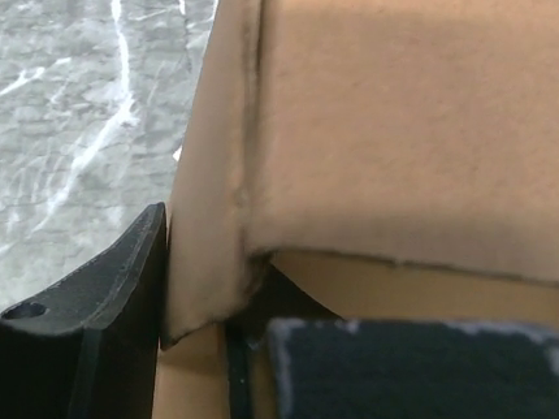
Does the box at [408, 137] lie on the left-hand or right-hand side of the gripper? Right
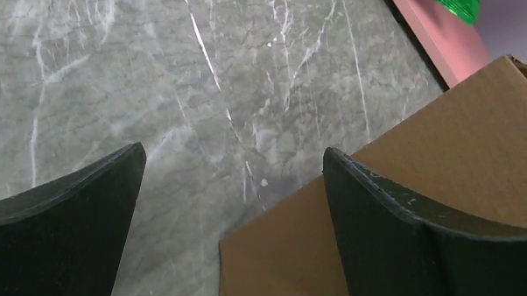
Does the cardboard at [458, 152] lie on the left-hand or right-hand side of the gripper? Right
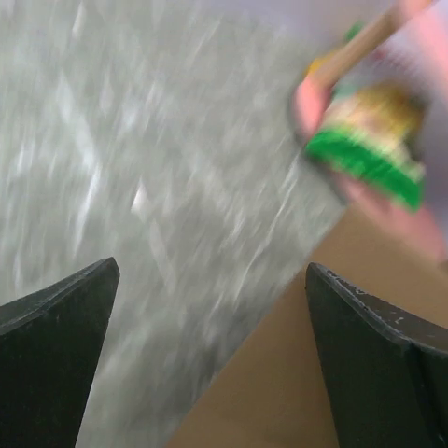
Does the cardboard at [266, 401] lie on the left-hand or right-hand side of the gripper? Right
